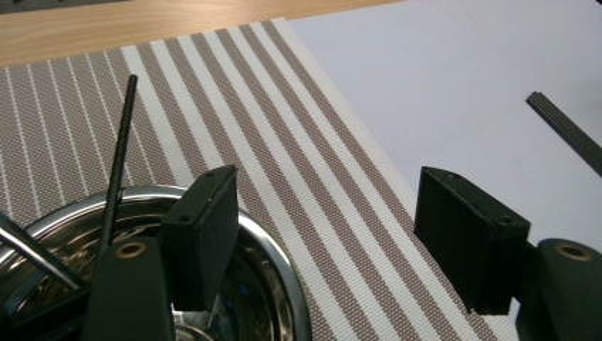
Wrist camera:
- line length the shiny steel bowl seen at <284, 299> to point <418, 259> (centimeters): 11.3
- depth of the shiny steel bowl seen at <284, 299> (centimeters): 13.2
- point <418, 259> z-depth (centimeters): 20.5
- true distance point <440, 277> to point <151, 90> (centimeters): 24.7
- point <523, 97> z distance from camera (centimeters): 31.1
- further back: point <440, 277> or point <234, 100>: point <234, 100>
- estimated depth of point <557, 30> (centimeters): 39.1
